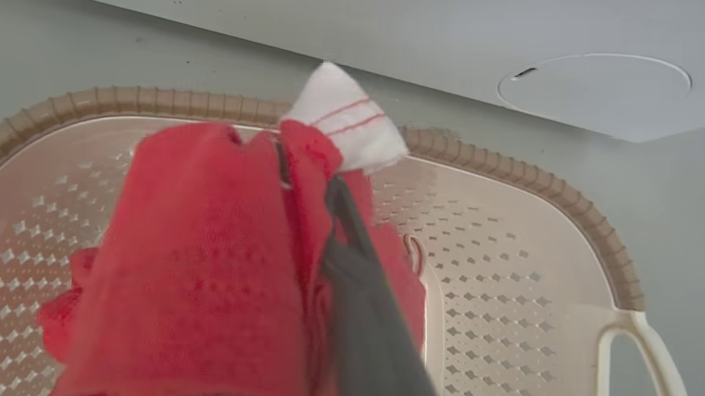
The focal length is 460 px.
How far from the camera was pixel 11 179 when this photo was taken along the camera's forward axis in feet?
0.571

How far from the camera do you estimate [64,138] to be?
0.601 ft

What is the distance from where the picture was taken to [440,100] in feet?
1.272

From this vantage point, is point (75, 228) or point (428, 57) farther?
point (428, 57)

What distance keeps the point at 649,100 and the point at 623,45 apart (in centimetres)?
8.4

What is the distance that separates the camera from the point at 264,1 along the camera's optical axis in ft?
0.883

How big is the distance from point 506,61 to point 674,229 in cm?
26.8

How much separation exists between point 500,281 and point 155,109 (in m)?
0.215

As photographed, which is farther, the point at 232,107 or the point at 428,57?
the point at 428,57

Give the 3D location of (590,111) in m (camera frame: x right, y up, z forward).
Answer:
(0.181, 0.066, 0.356)

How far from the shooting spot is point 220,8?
28.6cm

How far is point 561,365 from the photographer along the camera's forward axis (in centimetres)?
25.1

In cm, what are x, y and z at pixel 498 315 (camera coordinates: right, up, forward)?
(8.8, -7.2, 29.2)

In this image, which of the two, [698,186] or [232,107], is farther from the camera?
[698,186]

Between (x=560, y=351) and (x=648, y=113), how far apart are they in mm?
201

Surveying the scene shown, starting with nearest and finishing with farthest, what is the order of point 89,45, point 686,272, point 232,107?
1. point 232,107
2. point 89,45
3. point 686,272

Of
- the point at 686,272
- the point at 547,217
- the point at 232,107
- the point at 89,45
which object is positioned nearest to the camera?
the point at 232,107

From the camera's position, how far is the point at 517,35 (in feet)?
0.878

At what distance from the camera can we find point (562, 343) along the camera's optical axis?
252mm

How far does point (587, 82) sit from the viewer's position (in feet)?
1.020

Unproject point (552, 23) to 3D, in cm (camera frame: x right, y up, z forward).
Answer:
(10.9, 9.5, 25.0)

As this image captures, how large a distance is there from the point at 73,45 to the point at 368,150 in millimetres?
300

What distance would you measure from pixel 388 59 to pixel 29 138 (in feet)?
0.755
